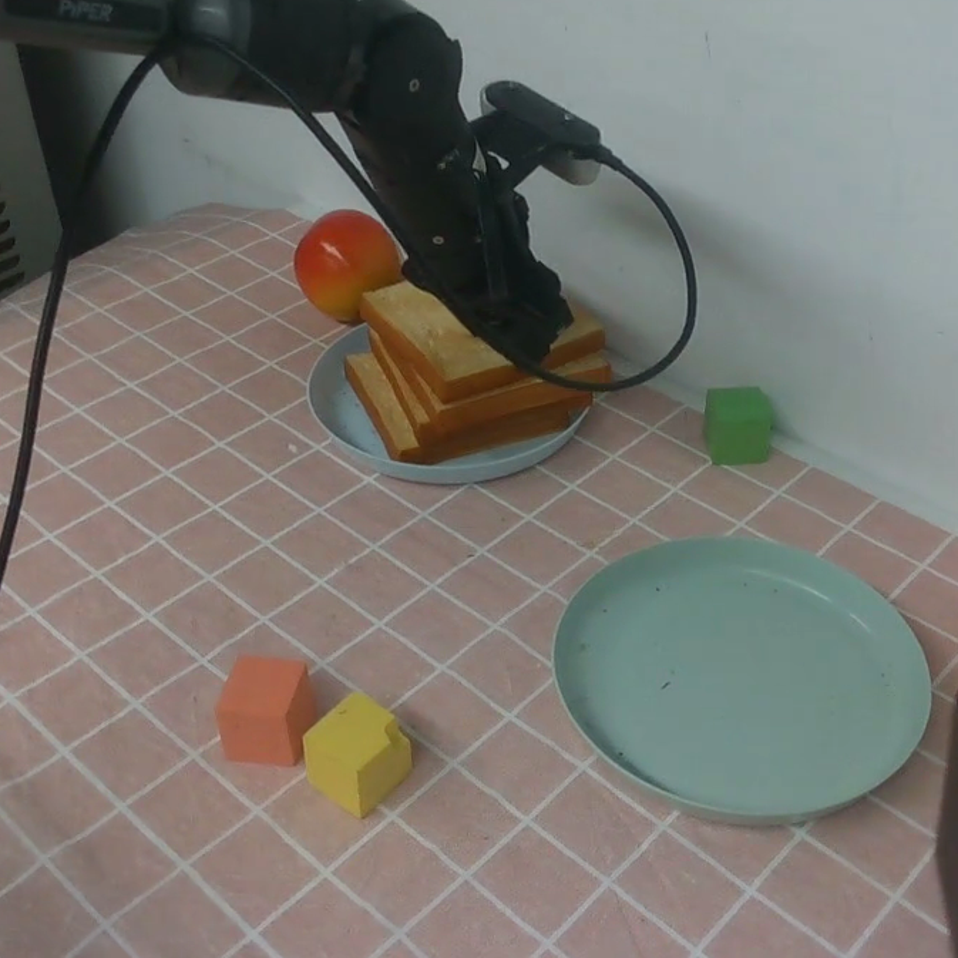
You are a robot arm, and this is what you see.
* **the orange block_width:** 48 mm.
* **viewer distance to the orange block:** 611 mm.
